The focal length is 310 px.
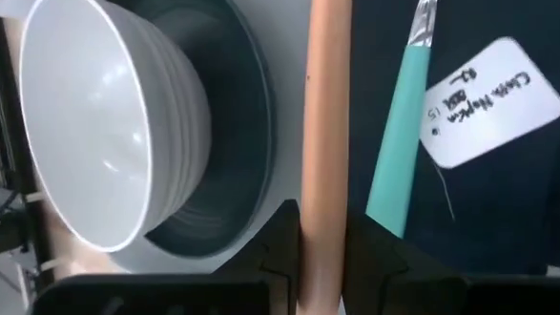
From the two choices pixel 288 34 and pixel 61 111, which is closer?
pixel 288 34

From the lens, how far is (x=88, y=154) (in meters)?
0.238

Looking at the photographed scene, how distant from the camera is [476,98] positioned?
12.3cm

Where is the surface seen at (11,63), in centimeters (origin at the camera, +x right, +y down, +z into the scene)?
(-37.3, -13.1, 43.5)

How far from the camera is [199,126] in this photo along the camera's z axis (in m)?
0.179

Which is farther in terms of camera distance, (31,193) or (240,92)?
(31,193)

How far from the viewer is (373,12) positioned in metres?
0.143

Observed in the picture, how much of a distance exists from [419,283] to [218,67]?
0.580ft

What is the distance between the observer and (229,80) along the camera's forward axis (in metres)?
0.193

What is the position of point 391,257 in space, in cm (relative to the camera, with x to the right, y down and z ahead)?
(2.4, 2.1, 6.5)

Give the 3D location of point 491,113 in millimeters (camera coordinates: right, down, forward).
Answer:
(84, -18, 121)

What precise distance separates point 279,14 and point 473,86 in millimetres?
112

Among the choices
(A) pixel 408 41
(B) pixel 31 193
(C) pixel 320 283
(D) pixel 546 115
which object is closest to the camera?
(C) pixel 320 283

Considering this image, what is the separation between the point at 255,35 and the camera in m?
0.192

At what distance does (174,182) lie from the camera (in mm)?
170

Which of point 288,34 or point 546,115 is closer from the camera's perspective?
point 546,115

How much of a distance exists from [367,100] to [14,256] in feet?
1.971

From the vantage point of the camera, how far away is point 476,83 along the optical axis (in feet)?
0.400

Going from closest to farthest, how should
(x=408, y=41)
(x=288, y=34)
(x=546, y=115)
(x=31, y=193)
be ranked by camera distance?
(x=546, y=115) → (x=408, y=41) → (x=288, y=34) → (x=31, y=193)

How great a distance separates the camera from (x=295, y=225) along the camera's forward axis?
0.083m

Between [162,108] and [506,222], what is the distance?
0.160 m

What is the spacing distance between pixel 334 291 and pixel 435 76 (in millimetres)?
100

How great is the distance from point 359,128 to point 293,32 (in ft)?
0.227
